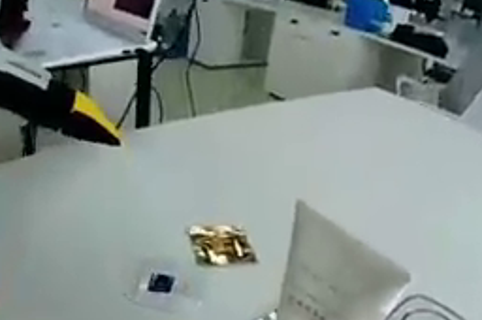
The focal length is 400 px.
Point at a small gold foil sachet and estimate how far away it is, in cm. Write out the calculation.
Position in the image: (221, 247)
Edges: (192, 245), (251, 245)
Apparent size = 251 - 192 = 59 px
Physical size ≈ 6.5 cm
Depth = focal length · physical size / apparent size = 400 · 6.5 / 59 = 44.1 cm
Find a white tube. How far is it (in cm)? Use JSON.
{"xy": [341, 287], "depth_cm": 16.6}
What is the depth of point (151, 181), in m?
0.524
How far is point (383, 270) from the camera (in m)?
0.151
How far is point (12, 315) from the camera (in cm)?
29.1
